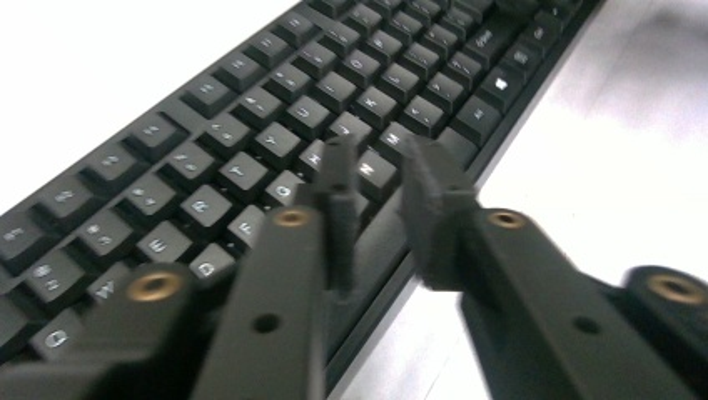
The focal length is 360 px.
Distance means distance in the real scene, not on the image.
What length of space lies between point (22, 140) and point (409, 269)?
0.591 feet

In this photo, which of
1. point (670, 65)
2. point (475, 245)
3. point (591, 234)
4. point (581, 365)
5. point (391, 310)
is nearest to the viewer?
point (581, 365)

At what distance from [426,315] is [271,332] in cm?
9.8

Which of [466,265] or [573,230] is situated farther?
[573,230]

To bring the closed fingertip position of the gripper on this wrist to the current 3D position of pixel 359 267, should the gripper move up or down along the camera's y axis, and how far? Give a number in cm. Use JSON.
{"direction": "down", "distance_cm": 2.8}

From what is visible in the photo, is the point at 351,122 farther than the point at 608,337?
Yes

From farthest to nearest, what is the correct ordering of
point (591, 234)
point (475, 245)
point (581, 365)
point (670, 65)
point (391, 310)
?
1. point (670, 65)
2. point (591, 234)
3. point (391, 310)
4. point (475, 245)
5. point (581, 365)

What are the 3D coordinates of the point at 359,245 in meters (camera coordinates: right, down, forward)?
(0.002, 0.016, 0.130)

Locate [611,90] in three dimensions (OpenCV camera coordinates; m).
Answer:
(0.144, -0.061, 0.201)

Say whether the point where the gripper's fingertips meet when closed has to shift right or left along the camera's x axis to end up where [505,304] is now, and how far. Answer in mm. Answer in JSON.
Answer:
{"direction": "right", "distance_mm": 21}

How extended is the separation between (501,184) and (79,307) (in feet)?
0.555

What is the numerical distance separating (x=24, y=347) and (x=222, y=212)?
6.9cm

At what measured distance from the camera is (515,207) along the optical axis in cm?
16.2

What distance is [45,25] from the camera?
0.650ft

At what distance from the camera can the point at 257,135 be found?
5.72 inches

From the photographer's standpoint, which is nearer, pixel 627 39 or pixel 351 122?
pixel 351 122

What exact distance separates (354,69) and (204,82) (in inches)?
2.61

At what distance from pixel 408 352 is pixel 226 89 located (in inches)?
5.09

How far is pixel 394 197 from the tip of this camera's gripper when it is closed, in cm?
3.3

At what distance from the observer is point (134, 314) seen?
55 mm

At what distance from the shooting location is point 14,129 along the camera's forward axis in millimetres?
165

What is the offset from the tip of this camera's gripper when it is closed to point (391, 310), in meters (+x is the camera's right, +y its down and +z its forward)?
(0.009, 0.047, 0.030)

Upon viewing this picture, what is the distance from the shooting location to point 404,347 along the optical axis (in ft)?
0.433

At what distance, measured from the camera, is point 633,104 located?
0.645 feet

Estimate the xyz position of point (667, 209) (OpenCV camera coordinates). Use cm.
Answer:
(14.4, 0.4, 16.6)

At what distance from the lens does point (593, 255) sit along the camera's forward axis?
0.502 ft

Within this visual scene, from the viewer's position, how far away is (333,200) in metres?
0.083
